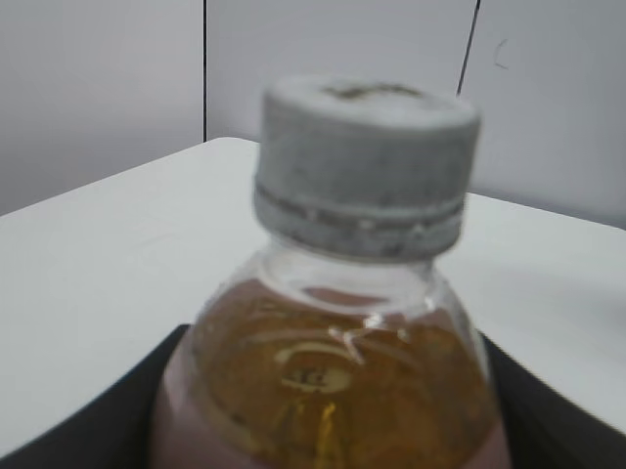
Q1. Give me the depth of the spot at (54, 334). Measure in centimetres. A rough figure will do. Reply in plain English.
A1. It's about 32 centimeters away.

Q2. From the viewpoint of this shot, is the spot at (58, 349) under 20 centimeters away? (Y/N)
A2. N

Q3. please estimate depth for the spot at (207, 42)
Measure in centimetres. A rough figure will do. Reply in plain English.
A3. Somewhere near 78 centimeters.

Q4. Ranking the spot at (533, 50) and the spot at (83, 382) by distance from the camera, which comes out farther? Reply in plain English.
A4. the spot at (533, 50)

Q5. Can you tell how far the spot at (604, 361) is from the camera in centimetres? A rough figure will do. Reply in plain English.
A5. 36 centimeters.

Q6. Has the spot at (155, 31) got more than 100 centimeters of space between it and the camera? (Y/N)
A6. N

